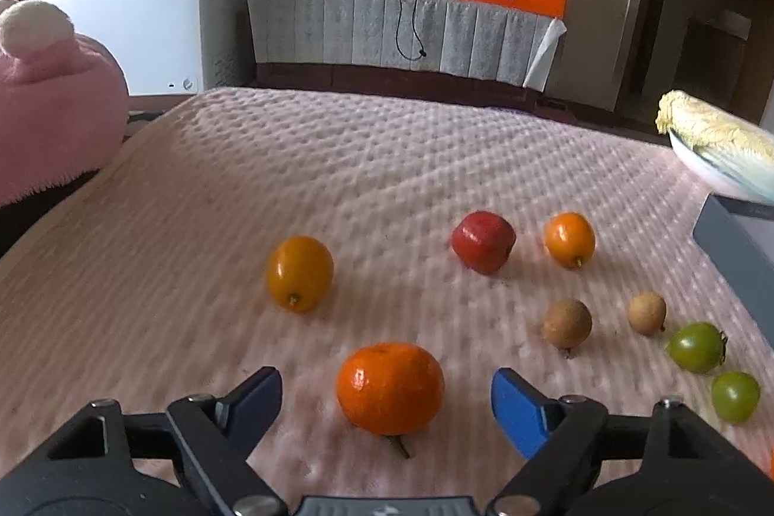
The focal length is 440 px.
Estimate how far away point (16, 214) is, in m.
0.212
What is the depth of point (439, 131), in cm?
40.3
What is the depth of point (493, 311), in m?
0.226
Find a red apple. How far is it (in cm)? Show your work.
Location: (482, 242)
Opposite edges: (460, 222), (507, 260)
Apparent size = sqrt((507 - 460)^2 + (260 - 222)^2) = 60 px
Real size: about 3.4 cm
Depth = focal length * real size / apparent size = 440 * 3.4 / 60 = 24.9 cm
